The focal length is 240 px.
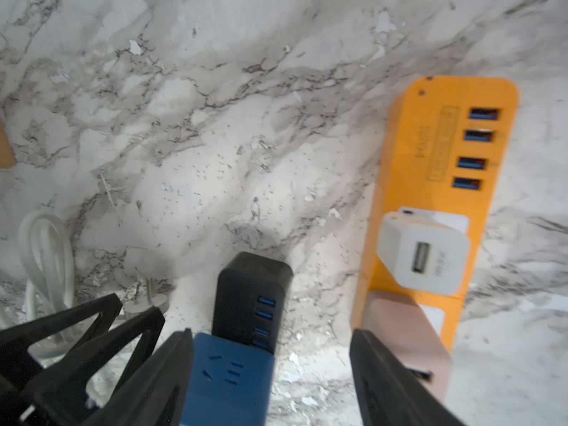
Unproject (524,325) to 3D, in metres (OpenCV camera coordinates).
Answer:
(0.150, 0.066, 0.164)

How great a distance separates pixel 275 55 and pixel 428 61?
94 mm

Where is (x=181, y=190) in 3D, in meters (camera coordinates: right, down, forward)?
(-0.086, -0.018, 0.190)

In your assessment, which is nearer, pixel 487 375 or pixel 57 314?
pixel 57 314

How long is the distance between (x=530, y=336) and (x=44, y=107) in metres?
0.412

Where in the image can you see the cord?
[47,250]

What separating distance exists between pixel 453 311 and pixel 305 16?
187 mm

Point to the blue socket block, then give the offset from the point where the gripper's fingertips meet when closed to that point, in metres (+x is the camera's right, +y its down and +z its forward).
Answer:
(232, 372), offset (-0.024, 0.039, 0.046)

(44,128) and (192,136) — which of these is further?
(44,128)

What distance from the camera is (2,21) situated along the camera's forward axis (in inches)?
7.67

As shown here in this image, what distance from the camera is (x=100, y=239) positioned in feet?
0.701

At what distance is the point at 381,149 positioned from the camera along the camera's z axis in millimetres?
161

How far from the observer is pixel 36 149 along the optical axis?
0.211 m

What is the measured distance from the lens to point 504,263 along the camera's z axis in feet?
0.525

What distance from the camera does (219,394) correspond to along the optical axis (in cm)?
12.9

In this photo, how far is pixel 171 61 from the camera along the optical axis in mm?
175

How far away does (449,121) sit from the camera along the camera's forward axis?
0.126 metres

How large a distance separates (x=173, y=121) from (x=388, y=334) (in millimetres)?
192

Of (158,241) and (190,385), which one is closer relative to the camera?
(190,385)
